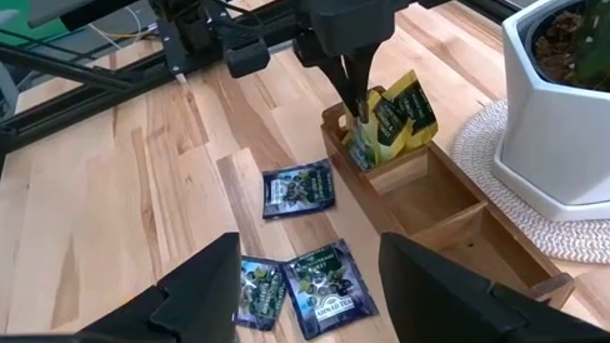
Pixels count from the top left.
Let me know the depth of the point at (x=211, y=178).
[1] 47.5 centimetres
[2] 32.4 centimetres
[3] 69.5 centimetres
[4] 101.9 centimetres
[1]
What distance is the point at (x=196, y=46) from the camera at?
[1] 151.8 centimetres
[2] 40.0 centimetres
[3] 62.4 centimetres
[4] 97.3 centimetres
[3]
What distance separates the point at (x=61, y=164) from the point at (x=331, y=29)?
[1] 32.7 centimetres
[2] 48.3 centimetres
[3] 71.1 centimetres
[2]
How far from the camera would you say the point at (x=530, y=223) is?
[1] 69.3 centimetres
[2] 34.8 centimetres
[2]
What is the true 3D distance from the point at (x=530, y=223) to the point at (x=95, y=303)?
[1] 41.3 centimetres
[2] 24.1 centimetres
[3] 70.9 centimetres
[1]
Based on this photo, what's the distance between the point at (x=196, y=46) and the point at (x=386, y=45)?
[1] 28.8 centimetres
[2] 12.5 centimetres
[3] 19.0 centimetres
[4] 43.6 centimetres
[1]
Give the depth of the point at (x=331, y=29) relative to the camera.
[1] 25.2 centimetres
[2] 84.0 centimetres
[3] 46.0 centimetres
[1]
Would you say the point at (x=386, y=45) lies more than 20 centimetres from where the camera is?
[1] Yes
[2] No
[1]
